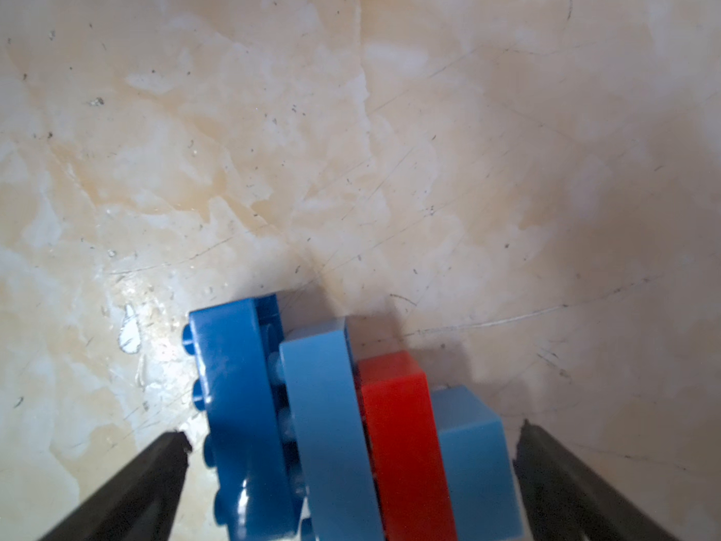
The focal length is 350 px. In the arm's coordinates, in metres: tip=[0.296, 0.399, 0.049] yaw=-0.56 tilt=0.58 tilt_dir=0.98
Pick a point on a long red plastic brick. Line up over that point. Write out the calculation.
Long red plastic brick: at (407, 464)
Where the gripper would land: (349, 454)
Gap right in the image: about 0.017 m
Gap up in the image: about -0.002 m
Image right, in the arm's axes = (cos(yaw), sin(yaw)) = (cos(-0.56), sin(-0.56)) = (0.847, -0.531)
Image up, in the arm's axes = (-sin(yaw), cos(yaw)) = (0.531, 0.847)
Move = gap right * image right + gap up * image up = 0.017 * (0.847, -0.531) + (-0.002) * (0.531, 0.847) = (0.013, -0.011) m
New position = tip + move = (0.296, 0.399) + (0.013, -0.011) = (0.309, 0.388) m
Length of the move = sqrt(0.013^2 + (-0.011)^2) = 0.017 m
Lined up to begin with (within 0.02 m)? 0.017 < 0.02, so yes
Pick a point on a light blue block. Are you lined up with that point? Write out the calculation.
Light blue block: at (469, 425)
Where the gripper would land: (349, 454)
Gap right in the image: about 0.036 m
Gap up in the image: about 0.007 m
Image right, in the arm's axes = (cos(yaw), sin(yaw)) = (cos(-0.56), sin(-0.56)) = (0.847, -0.531)
Image up, in the arm's axes = (-sin(yaw), cos(yaw)) = (0.531, 0.847)
Move = gap right * image right + gap up * image up = 0.036 * (0.847, -0.531) + 0.007 * (0.531, 0.847) = (0.034, -0.013) m
New position = tip + move = (0.296, 0.399) + (0.034, -0.013) = (0.330, 0.386) m
Length of the move = sqrt(0.034^2 + (-0.013)^2) = 0.036 m
Lined up (within 0.02 m)? 0.036 >= 0.02, so no
